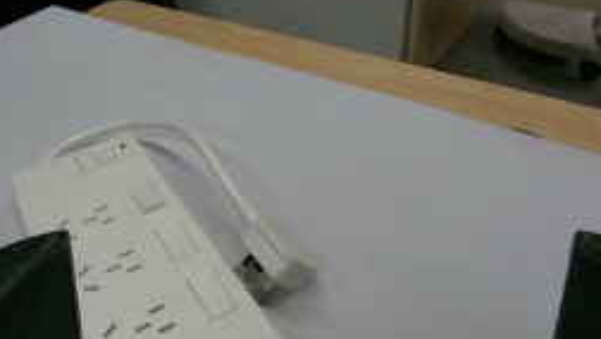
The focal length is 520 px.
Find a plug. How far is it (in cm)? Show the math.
Position in the image: (275, 266)
Opposite edges: (245, 232), (290, 288)
Apparent span = √((290 − 245)² + (288 − 232)²) = 72 px
True span ≈ 3.6 cm
Depth = focal length × true span ÷ apparent span = 520 × 3.6 ÷ 72 = 26.0 cm
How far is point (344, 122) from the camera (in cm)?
39.9
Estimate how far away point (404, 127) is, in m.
0.389
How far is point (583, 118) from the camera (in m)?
0.418
